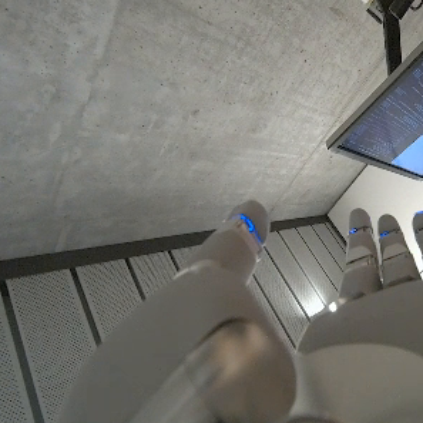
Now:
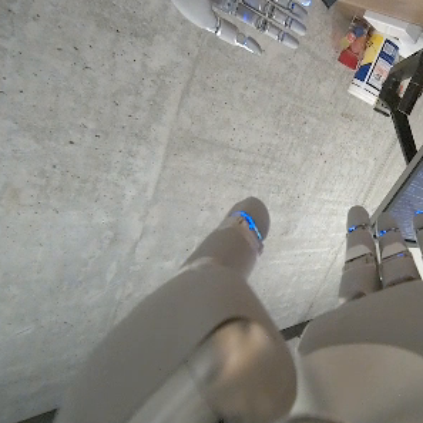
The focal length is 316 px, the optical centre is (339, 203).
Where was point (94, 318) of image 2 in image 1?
[37, 178]
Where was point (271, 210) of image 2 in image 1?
[240, 102]
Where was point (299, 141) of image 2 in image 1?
[279, 30]
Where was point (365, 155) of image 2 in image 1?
[349, 64]
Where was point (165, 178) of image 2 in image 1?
[118, 37]
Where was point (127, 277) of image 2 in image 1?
[73, 141]
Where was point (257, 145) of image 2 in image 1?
[230, 23]
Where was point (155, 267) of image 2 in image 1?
[107, 137]
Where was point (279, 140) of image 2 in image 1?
[257, 22]
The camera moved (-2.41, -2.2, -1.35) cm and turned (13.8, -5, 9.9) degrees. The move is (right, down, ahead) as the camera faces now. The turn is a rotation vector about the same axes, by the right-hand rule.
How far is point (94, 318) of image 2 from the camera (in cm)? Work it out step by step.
Same point in image 1: (37, 178)
Lens distortion: small, but non-square pixels can throw off triangulation
Depth by eye ≈ 108.8 cm
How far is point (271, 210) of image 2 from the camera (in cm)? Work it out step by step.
Same point in image 1: (240, 102)
Lens distortion: small, but non-square pixels can throw off triangulation
Depth by eye ≈ 142.1 cm
